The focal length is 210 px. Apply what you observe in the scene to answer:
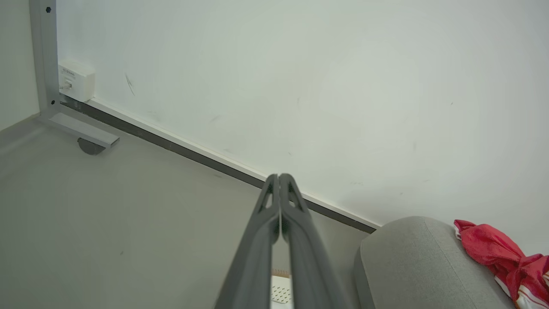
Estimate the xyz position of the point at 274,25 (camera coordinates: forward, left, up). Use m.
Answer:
(0.519, 0.001, 0.350)

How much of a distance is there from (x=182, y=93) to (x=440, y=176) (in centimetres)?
95.2

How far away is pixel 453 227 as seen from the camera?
1.877 ft

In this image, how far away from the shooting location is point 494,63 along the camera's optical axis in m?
0.538

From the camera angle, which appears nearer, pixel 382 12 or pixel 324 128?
pixel 382 12

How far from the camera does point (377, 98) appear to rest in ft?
2.018

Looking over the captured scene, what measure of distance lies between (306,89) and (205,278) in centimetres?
57.6

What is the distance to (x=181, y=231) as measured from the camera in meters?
0.565

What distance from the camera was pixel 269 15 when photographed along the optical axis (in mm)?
508

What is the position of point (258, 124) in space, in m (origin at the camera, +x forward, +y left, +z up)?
(0.677, 0.053, 0.128)

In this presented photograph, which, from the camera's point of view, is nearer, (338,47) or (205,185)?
(338,47)

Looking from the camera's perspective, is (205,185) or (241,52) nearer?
(241,52)

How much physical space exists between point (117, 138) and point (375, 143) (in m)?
0.794

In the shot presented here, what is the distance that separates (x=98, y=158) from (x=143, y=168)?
0.393ft

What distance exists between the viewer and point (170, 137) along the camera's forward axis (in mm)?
706

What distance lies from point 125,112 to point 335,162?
0.728m

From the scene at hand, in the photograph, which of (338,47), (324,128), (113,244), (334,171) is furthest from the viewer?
(334,171)

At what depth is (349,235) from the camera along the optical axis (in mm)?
894

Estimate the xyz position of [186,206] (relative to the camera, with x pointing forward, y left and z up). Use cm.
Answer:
(62.8, 26.7, -13.0)

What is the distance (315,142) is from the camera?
0.707 m

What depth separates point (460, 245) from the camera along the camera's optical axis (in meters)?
0.513

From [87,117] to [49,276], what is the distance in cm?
47.2

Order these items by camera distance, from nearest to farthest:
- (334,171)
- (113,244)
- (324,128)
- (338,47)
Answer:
(113,244) < (338,47) < (324,128) < (334,171)
